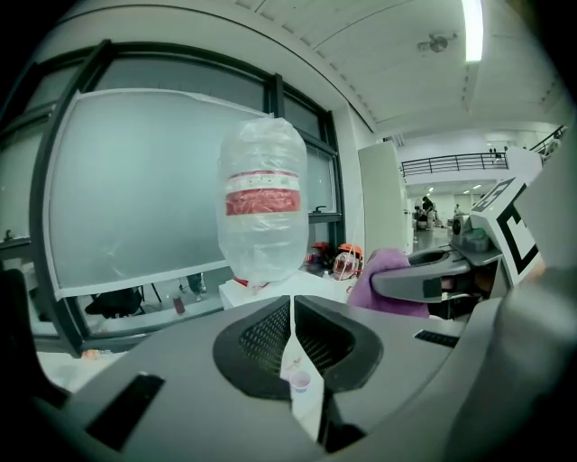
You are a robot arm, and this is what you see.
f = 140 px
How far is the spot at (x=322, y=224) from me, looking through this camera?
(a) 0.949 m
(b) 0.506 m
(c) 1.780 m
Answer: (c)
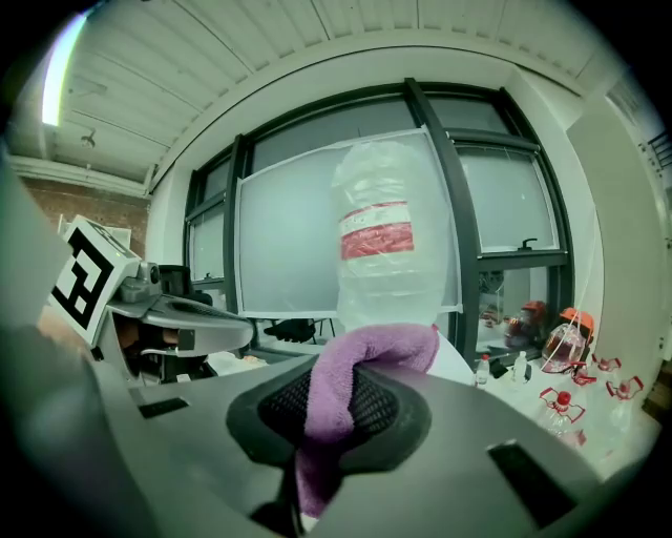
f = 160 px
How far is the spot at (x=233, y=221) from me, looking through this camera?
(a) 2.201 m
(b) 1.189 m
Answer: (b)
